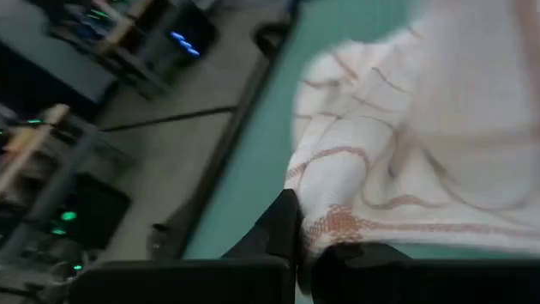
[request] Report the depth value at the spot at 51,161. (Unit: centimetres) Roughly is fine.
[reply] about 240 centimetres
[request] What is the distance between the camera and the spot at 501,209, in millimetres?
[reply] about 172 millimetres
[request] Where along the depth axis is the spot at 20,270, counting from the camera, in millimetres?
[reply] about 2227 millimetres
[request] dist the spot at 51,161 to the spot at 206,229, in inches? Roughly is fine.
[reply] about 105 inches
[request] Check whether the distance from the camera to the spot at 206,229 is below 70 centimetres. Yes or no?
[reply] yes
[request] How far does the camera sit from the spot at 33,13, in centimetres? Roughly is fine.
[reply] about 323 centimetres
